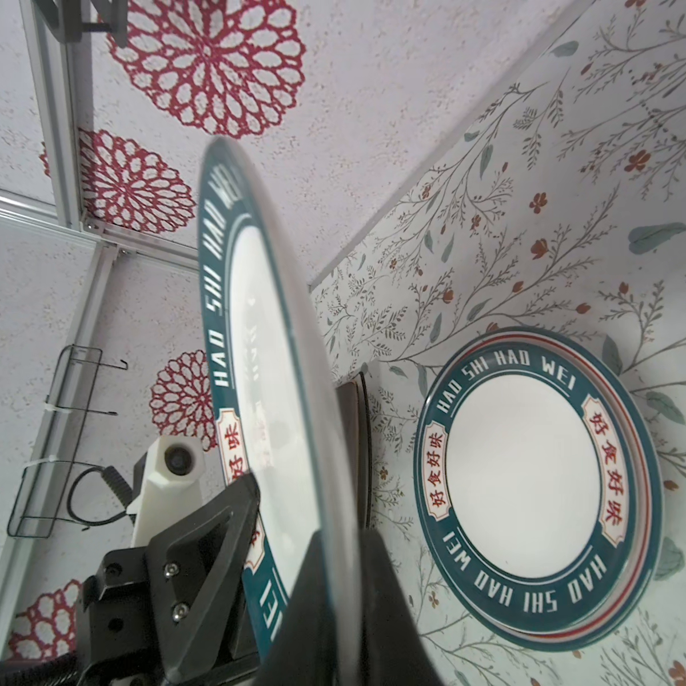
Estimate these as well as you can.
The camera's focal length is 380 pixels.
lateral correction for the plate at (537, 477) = right
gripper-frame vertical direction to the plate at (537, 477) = down
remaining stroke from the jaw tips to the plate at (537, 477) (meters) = 0.144
